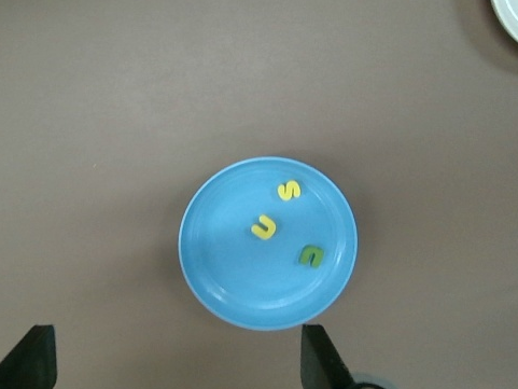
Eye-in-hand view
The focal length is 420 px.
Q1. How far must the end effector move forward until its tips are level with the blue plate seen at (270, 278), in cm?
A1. Roughly 31.1 centimeters

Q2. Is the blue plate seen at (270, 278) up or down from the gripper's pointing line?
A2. Down

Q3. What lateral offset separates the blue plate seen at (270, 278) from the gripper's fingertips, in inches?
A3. 3.3 inches right

